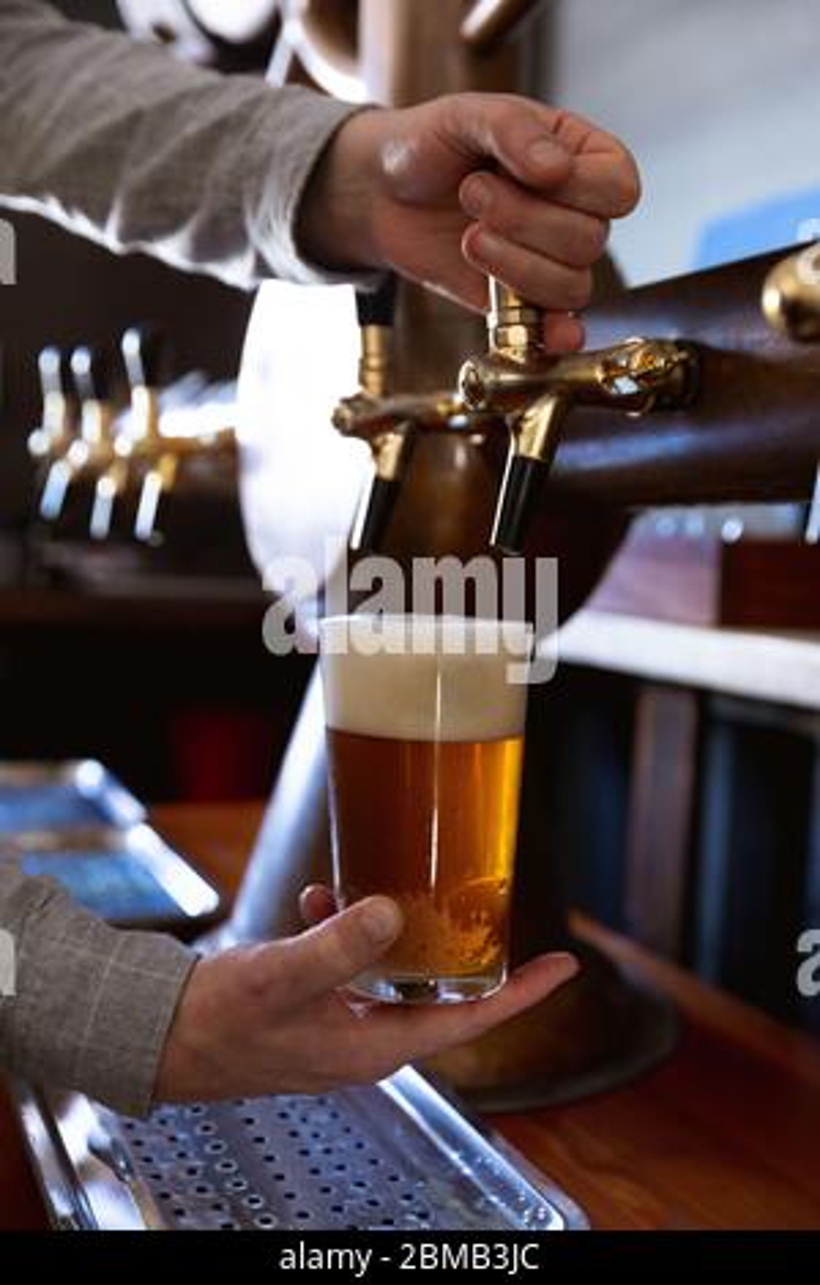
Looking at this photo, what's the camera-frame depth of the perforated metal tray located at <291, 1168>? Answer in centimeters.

Approximately 101.9 cm.

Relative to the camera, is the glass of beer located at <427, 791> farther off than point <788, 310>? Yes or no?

yes

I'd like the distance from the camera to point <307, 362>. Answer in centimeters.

Roughly 123.5 cm.

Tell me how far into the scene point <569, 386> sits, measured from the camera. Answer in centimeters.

Its depth is about 92.2 cm.

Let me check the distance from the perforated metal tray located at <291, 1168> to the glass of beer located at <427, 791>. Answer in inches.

About 9.3 in apart.

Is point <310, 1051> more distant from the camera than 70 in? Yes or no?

no

